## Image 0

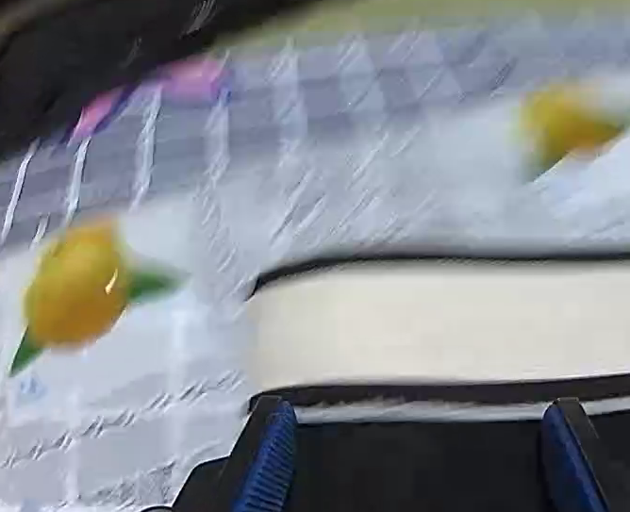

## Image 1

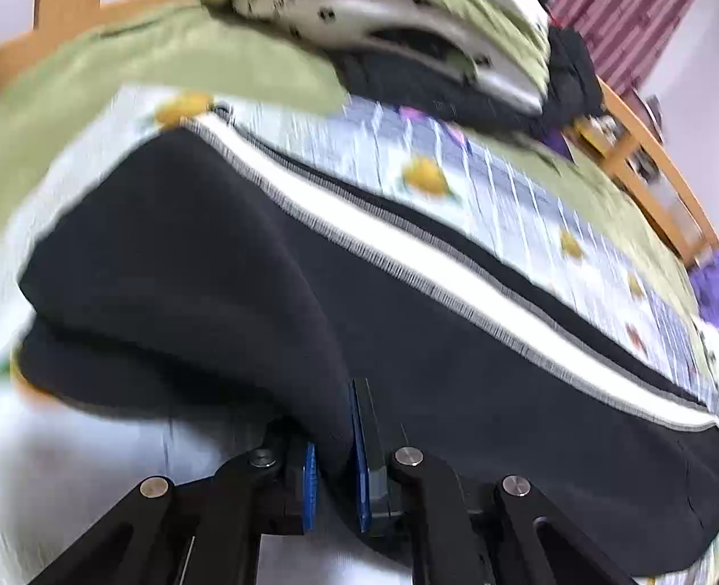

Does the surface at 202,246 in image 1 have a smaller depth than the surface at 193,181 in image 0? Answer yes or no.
yes
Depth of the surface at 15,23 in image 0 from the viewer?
15.2 inches
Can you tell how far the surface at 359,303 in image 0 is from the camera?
4.8 inches
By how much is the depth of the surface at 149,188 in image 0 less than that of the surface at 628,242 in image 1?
14.7 inches
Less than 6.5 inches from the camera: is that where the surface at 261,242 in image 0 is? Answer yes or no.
no
